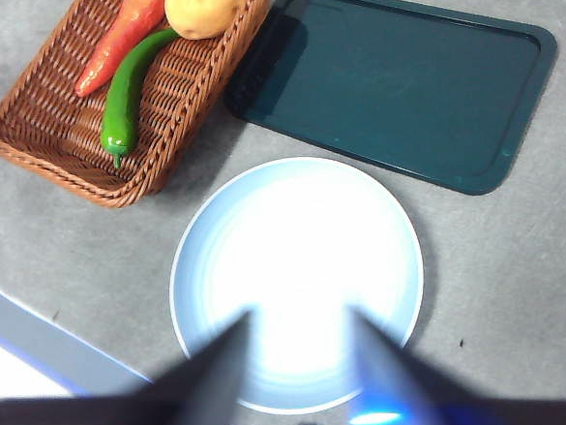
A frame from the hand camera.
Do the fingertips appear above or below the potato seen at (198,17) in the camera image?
below
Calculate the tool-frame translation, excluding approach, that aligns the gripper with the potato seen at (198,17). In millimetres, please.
95 to the left and 107 up
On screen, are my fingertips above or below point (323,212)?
below
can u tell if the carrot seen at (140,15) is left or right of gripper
left
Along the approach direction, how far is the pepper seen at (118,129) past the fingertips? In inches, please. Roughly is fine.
12
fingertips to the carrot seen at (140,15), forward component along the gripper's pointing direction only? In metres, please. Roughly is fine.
0.38
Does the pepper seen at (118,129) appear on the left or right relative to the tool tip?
left
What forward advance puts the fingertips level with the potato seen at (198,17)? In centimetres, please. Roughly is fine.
34
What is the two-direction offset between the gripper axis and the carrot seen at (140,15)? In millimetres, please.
159 to the left and 113 up
